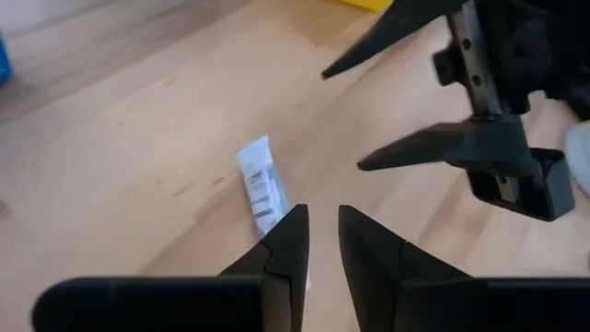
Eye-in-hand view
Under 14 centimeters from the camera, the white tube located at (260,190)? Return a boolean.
False
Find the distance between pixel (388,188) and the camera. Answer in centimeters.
25.4 centimeters.
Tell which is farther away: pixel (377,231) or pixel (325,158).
Pixel (325,158).
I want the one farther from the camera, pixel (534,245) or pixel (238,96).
Pixel (534,245).
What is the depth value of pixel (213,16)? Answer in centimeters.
24.1 centimeters.
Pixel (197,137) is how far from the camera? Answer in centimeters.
20.7 centimeters.
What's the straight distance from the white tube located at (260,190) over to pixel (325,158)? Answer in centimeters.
6.3 centimeters.
